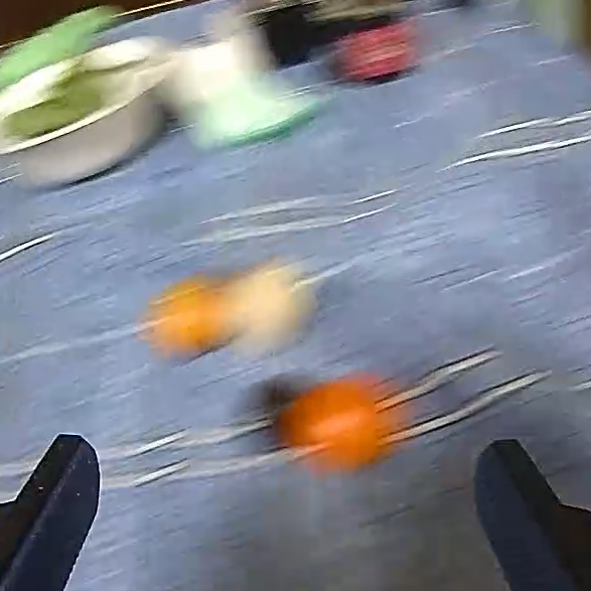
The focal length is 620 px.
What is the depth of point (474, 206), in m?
0.290
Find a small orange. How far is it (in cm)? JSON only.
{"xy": [190, 314], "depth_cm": 25.8}
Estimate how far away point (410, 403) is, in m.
0.226
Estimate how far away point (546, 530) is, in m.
0.078
